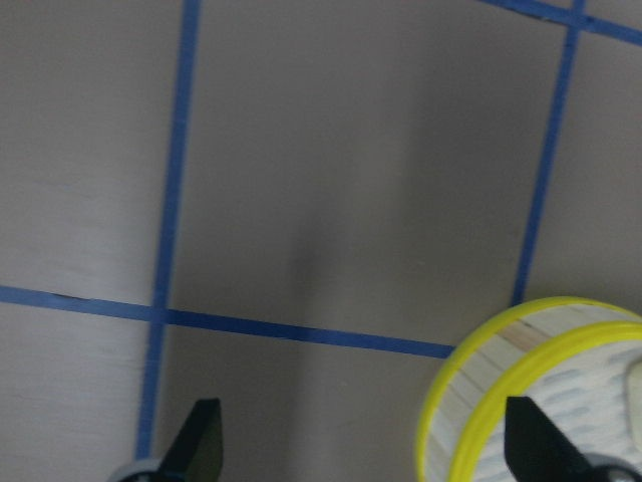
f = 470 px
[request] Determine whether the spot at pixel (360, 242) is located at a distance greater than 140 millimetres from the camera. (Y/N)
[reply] Y
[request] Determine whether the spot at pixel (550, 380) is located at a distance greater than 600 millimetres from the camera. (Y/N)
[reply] N
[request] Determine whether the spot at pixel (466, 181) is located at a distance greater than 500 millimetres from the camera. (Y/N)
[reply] N
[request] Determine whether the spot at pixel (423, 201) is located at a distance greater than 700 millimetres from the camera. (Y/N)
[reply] N
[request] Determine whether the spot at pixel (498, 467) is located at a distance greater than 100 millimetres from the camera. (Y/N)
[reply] Y
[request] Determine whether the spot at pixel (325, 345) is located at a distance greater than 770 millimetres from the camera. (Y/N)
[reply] N
